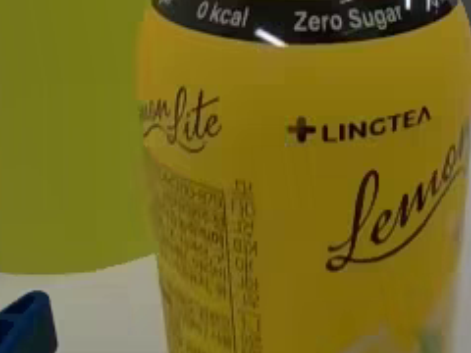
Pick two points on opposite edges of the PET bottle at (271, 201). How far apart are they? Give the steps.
Real span ~ 5.7 cm
Opposite edges: (150, 201), (466, 201)
Span in pixels = 466 - 150 = 316 px
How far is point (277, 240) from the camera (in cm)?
12.4
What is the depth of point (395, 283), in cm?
13.3
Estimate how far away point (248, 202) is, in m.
0.12
